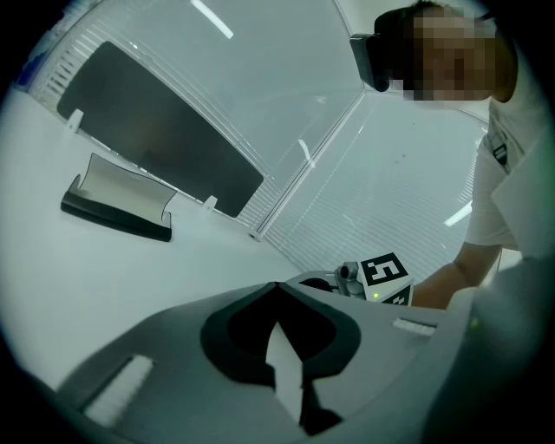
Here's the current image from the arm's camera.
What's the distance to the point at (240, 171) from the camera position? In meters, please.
0.508 meters
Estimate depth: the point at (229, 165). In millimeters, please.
466 millimeters
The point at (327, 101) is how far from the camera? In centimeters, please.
65.6 centimeters
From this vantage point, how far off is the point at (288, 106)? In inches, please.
21.0 inches
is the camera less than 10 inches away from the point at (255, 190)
Nope
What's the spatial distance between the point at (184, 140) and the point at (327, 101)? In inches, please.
34.4 inches
